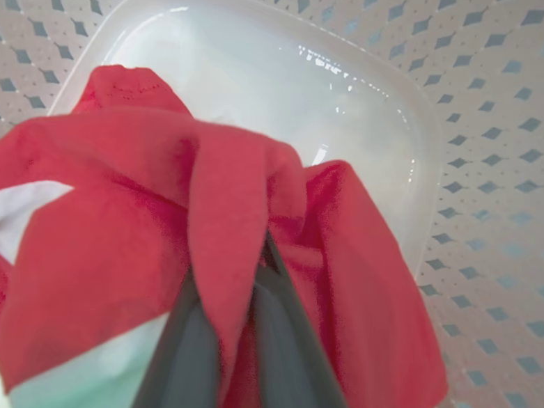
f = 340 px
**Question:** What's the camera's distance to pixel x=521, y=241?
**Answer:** 12.2 centimeters

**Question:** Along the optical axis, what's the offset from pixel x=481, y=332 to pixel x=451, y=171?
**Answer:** 2.8 centimeters

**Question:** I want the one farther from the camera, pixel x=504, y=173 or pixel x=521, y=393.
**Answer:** pixel x=504, y=173

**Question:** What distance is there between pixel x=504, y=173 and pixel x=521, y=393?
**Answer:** 7.4 centimeters

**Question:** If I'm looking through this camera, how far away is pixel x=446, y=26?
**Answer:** 12.9 centimeters

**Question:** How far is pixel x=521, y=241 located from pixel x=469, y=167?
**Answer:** 3.7 centimeters

